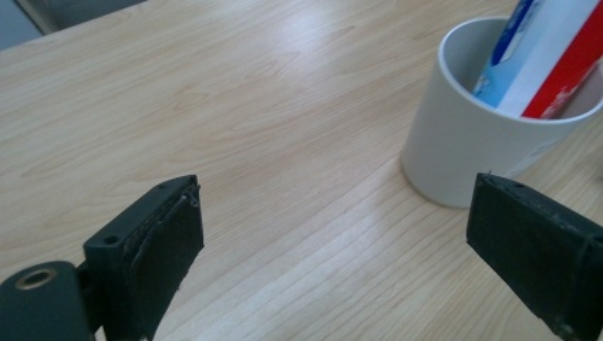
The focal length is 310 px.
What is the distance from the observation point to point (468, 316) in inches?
7.03

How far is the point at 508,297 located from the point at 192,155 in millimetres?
236

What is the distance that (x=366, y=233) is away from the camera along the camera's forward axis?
20.7cm

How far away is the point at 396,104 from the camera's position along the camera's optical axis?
268 mm

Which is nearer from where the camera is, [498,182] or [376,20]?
[498,182]

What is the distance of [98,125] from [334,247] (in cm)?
22.5

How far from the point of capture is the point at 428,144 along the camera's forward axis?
190 mm

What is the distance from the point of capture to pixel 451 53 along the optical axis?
0.18 m

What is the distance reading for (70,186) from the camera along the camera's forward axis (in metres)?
0.23

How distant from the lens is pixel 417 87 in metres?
0.28

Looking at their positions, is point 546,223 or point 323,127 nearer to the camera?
point 546,223

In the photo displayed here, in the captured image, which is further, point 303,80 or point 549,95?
point 303,80

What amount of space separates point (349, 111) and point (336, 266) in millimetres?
133

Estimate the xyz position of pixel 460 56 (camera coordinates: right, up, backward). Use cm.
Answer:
(9.5, 6.9, -18.4)

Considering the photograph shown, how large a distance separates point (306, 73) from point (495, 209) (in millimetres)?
236

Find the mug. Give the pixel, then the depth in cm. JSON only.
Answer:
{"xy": [461, 142], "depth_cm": 16.8}

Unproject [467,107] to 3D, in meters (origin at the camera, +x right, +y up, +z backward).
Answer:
(0.081, 0.031, -0.151)

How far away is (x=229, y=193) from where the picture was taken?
8.91 inches
